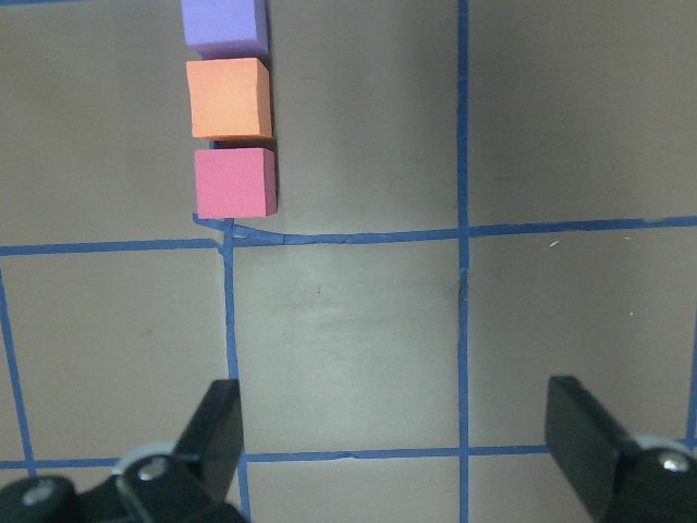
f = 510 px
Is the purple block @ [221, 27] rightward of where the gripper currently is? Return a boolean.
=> false
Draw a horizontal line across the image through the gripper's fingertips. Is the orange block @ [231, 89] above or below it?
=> In the image, the orange block @ [231, 89] is above the gripper's fingertips.
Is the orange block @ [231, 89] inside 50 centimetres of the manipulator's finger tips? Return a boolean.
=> true
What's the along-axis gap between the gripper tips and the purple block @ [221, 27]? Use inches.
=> 11.6 inches ahead.
